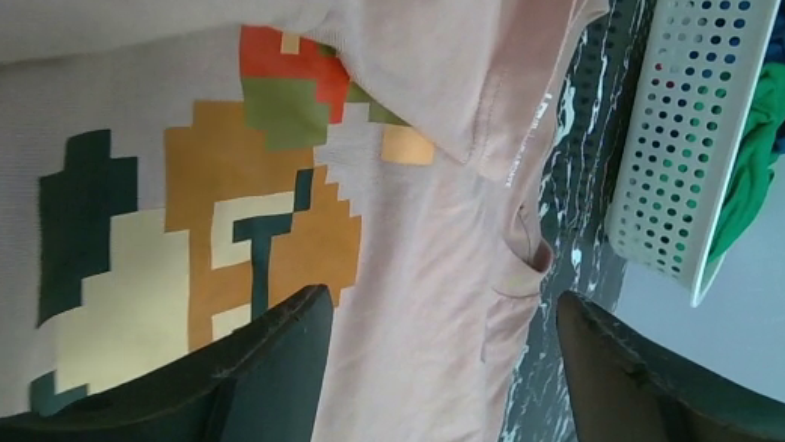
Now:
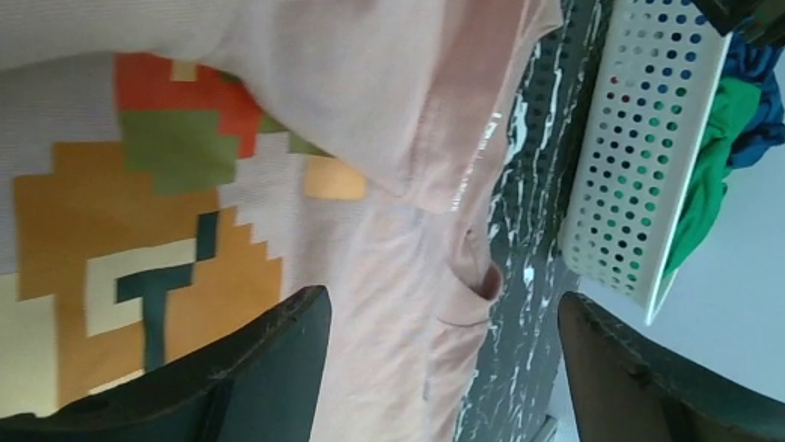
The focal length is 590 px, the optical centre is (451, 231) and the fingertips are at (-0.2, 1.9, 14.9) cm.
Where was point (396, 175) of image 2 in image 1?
[461, 144]
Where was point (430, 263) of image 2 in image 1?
[488, 231]
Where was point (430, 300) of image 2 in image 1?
[487, 267]
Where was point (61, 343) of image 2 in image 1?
[192, 272]
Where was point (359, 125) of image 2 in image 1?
[430, 97]
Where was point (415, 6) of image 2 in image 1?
out of view
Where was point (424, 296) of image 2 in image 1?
[482, 262]
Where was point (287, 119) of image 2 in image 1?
[371, 89]
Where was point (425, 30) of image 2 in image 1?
[488, 12]
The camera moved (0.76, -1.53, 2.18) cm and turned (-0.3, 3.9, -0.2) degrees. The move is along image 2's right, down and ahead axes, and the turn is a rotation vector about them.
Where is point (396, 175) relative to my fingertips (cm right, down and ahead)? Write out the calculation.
Same point in image 1: (461, 144)
Lens distortion: small
Corrected for the turn = (461, 144) rotated by (0.3, -3.9, 0.2) degrees = (421, 141)
Shift in y = 141 - 175 = -34 px
Pixels from centre = 141 - 231 = -90 px
Depth = (focal length * move down - pixels from centre * move ahead) / shift = (590 * (-1.53) - (-90) * 2.18) / (-34) = (-902.7 - (-196.2)) / (-34) = -706.5 / (-34) = 20.8 cm
Right of the camera = (x - centre x) * depth / focal length = (396 - 451) * 20.8 / 590 = -1.9 cm
Down from the camera = (y - centre y) * depth / focal length = (175 - 231) * 20.8 / 590 = -2.0 cm
From the fingertips = (right, down, depth) - fingertips = (-1.9, -2.0, 20.8) - (-0.2, 1.9, 14.9) = (-1.7, -3.9, 5.9) cm
Is that point where the fingertips would close? no
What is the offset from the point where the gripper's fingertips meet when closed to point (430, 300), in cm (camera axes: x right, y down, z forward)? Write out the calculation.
Same point in image 1: (487, 267)
Lens distortion: small
Corrected for the turn = (487, 267) rotated by (0.3, -3.9, 0.2) degrees = (447, 264)
Shift in y = 264 - 300 = -36 px
Pixels from centre = 264 - 231 = 33 px
Depth = (focal length * move down - pixels from centre * move ahead) / shift = (590 * (-1.53) - 33 * 2.18) / (-36) = (-902.7 - 71.94) / (-36) = -974.64 / (-36) = 27.1 cm
Right of the camera = (x - centre x) * depth / focal length = (430 - 451) * 27.1 / 590 = -1.0 cm
Down from the camera = (y - centre y) * depth / focal length = (300 - 231) * 27.1 / 590 = 3.2 cm
From the fingertips = (right, down, depth) - fingertips = (-1.0, 3.2, 27.1) - (-0.2, 1.9, 14.9) = (-0.8, 1.3, 12.2) cm
Is that point where the fingertips would close? no
